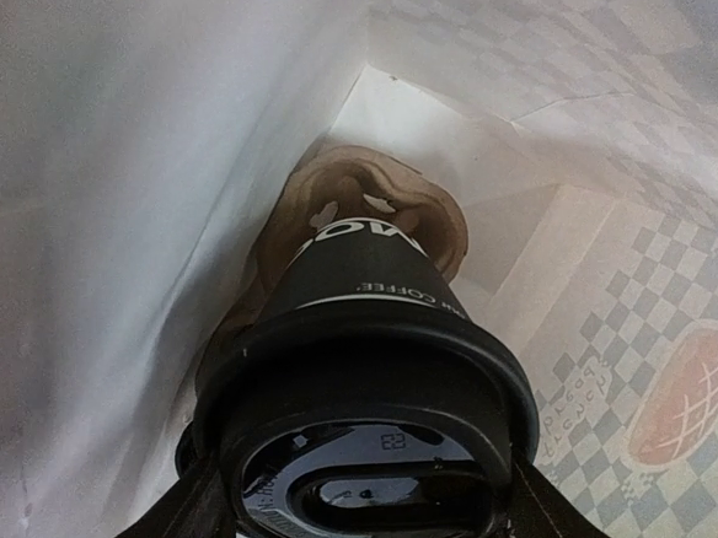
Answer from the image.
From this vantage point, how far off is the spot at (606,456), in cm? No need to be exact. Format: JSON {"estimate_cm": 14}
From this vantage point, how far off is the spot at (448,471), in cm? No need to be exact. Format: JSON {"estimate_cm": 8}
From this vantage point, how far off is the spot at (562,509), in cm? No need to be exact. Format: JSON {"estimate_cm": 6}
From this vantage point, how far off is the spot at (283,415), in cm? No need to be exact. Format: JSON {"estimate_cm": 7}
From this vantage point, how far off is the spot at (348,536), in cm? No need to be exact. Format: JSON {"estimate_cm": 8}
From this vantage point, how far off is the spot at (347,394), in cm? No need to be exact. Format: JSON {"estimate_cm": 7}
